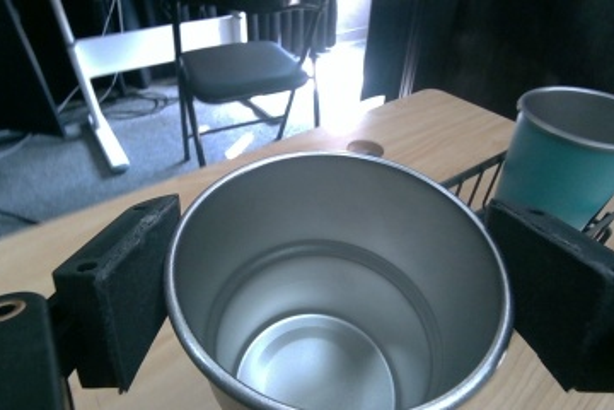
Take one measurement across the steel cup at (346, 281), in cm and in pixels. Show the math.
Physical span ~ 6.7 cm
Edges: (166, 281), (507, 281)
Span in pixels = 507 - 166 = 341 px
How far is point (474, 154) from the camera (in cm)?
49.7
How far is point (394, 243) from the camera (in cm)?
10.7
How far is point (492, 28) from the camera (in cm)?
133.4
